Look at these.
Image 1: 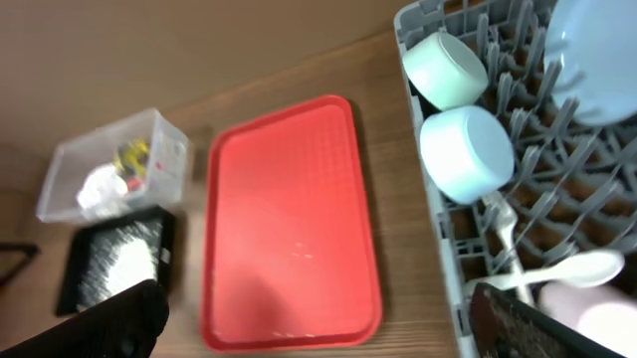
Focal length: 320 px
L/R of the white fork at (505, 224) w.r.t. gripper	right
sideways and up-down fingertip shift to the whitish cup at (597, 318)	right by 23.9 centimetres / down by 15.1 centimetres
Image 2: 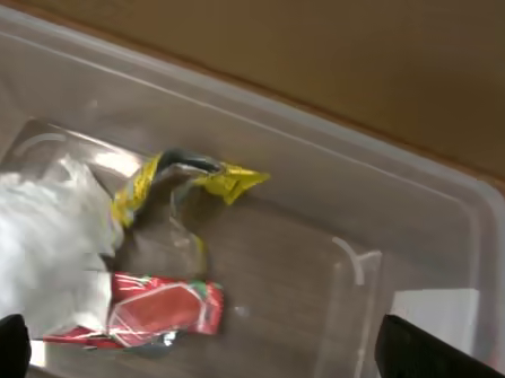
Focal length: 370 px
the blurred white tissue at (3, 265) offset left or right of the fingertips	left by 10.7 centimetres
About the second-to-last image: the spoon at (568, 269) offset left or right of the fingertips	right by 24.6 centimetres
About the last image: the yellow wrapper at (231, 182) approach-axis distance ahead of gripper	15.4 centimetres
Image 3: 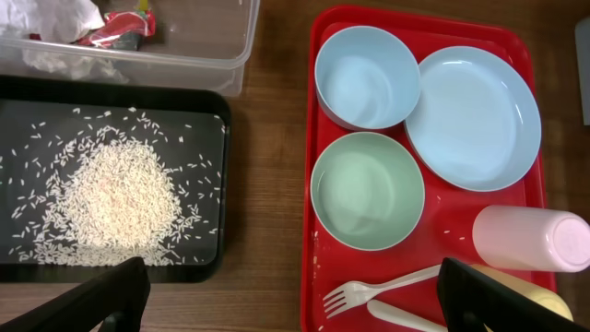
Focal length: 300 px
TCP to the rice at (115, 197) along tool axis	19.2 centimetres
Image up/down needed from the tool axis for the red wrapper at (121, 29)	up
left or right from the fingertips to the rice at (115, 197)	left
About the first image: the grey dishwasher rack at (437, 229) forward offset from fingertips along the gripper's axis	23.2 centimetres
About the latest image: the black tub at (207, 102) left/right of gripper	left
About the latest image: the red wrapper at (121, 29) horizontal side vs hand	left
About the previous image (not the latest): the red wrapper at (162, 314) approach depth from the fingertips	10.3 centimetres
